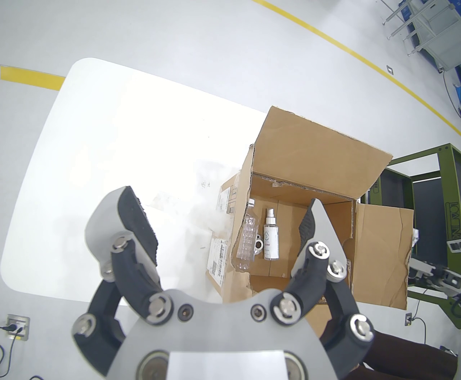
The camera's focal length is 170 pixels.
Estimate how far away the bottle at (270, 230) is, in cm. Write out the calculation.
Actual size ≈ 13.5 cm
Edges: (270, 208), (271, 259)
Size in pixels = √((271 - 270)² + (259 - 208)²) = 51 px
Depth = focal length · actual size / size in pixels = 170 · 13.5 / 51 = 45.0 cm
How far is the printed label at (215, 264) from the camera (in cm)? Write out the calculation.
Actual size ≈ 8.5 cm
Edges: (214, 279), (219, 238)
Size in pixels = √((219 - 214)² + (279 - 238)²) = 41 px
Depth = focal length · actual size / size in pixels = 170 · 8.5 / 41 = 35.2 cm
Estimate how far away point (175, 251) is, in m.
0.425
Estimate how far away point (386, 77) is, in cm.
197.0
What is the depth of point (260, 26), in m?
1.445
